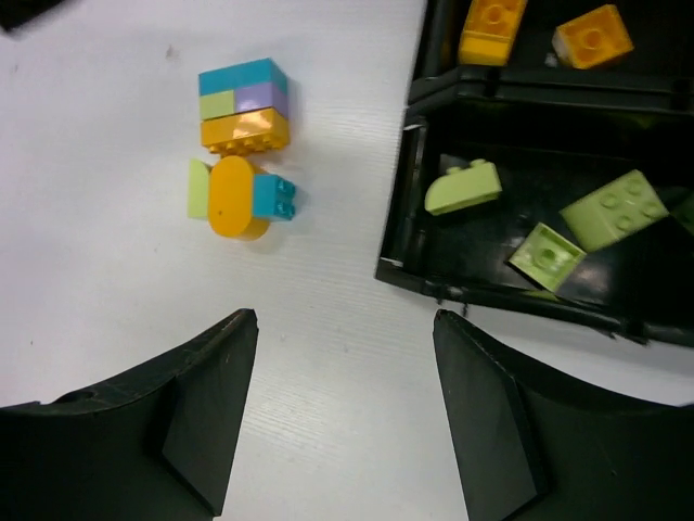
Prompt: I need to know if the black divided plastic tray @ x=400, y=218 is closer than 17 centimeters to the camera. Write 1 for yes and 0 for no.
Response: 0

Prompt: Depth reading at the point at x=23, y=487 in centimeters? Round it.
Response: 5 centimeters

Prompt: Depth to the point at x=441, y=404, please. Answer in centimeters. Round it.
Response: 31 centimeters

